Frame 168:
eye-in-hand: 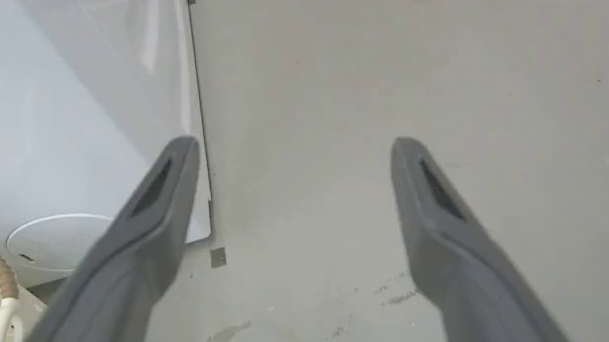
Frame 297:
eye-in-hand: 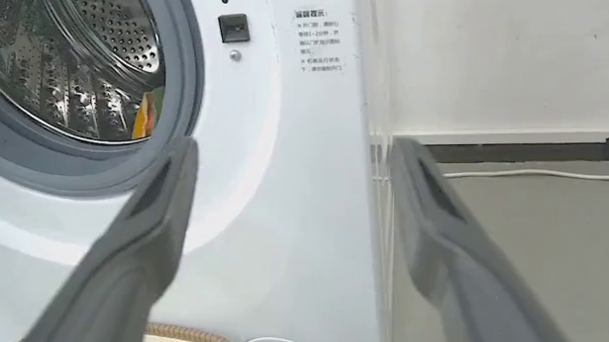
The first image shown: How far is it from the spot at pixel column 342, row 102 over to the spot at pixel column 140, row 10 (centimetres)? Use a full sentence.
Measured in 3D, the distance from the spot at pixel column 342, row 102 to the spot at pixel column 140, row 10 is 26.0 cm.
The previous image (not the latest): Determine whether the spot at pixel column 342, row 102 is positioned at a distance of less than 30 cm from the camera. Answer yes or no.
No.
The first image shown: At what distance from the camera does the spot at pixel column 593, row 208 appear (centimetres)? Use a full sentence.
The distance between the lens and the spot at pixel column 593, row 208 is 48.1 cm.
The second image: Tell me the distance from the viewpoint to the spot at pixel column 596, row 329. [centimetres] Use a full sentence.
From the lens, the spot at pixel column 596, row 329 is about 66.6 cm away.
